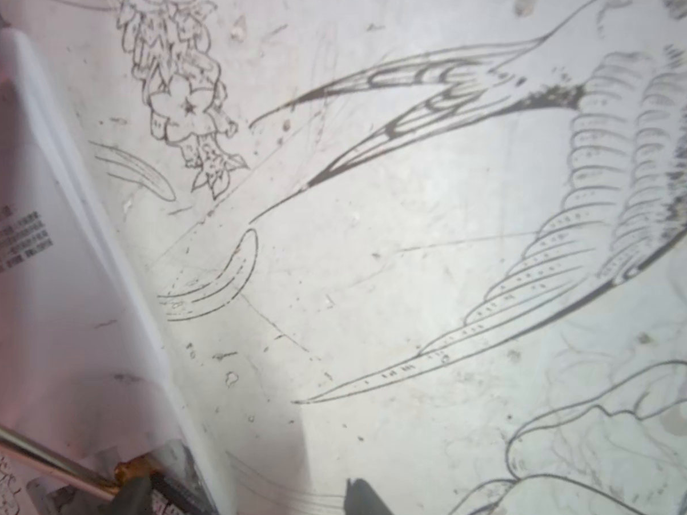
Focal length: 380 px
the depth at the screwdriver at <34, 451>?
0.077 m.
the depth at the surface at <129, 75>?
0.105 m.
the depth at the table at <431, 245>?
0.121 m.
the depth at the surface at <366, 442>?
0.121 m.
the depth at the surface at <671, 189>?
0.130 m.
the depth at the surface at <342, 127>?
0.115 m.
